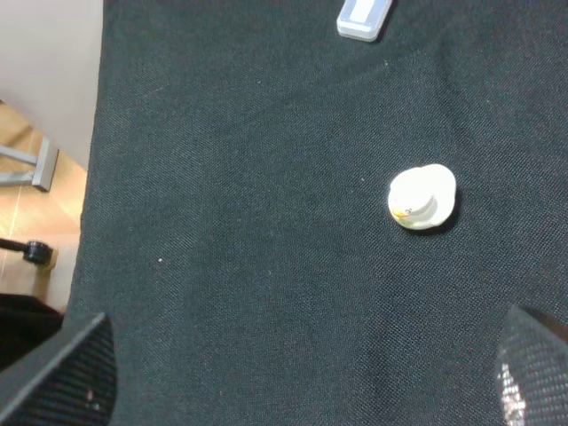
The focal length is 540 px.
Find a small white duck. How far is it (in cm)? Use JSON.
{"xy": [422, 197], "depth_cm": 36.2}
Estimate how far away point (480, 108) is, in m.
0.420
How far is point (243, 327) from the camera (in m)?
0.386
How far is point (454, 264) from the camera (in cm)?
37.7
